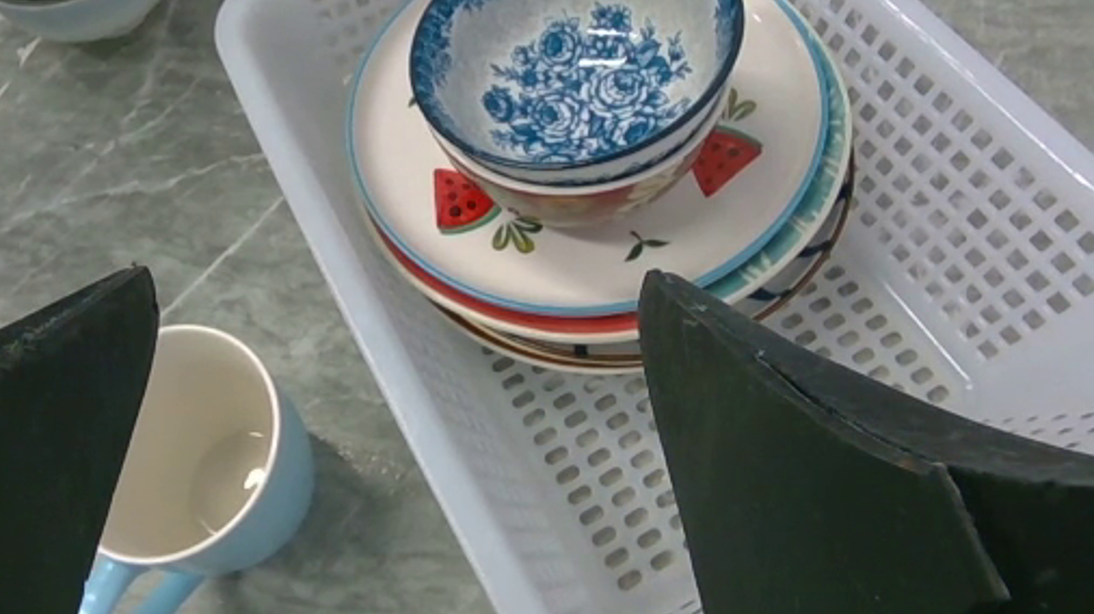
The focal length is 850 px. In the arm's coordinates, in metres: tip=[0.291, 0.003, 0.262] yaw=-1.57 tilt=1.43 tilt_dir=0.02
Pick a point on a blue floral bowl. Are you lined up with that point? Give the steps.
Blue floral bowl: at (576, 72)
Spot straight below the gripper: (462, 480)
Offset right in the image ≈ 0.050 m
Offset up in the image ≈ 0.160 m
Image right, in the arm's axes = (cos(yaw), sin(yaw)) = (cos(-1.57), sin(-1.57)) = (0.001, -1.000)
Image up, in the arm's axes = (-sin(yaw), cos(yaw)) = (1.000, 0.001)
Move = offset right × image right + offset up × image up = 0.050 × (0.001, -1.000) + 0.160 × (1.000, 0.001) = (0.160, -0.050) m
Goal = tip + move = (0.291, 0.003) + (0.160, -0.050) = (0.451, -0.047) m
Distance to move = √(0.160² + (-0.050)²) = 0.168 m
Lined up (within 0.02 m)? 0.168 ≥ 0.02, so no
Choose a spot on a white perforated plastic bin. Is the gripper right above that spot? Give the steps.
White perforated plastic bin: at (1012, 234)
Spot straight below the gripper: (462, 480)
Offset right in the image ≈ 0.217 m
Offset up in the image ≈ 0.096 m
Image right, in the arm's axes = (cos(yaw), sin(yaw)) = (cos(-1.57), sin(-1.57)) = (0.001, -1.000)
Image up, in the arm's axes = (-sin(yaw), cos(yaw)) = (1.000, 0.001)
Move = offset right × image right + offset up × image up = 0.217 × (0.001, -1.000) + 0.096 × (1.000, 0.001) = (0.096, -0.217) m
Goal = tip + move = (0.291, 0.003) + (0.096, -0.217) = (0.387, -0.214) m
Distance to move = √(0.096² + (-0.217)²) = 0.237 m
Lined up (within 0.02 m)? 0.237 ≥ 0.02, so no
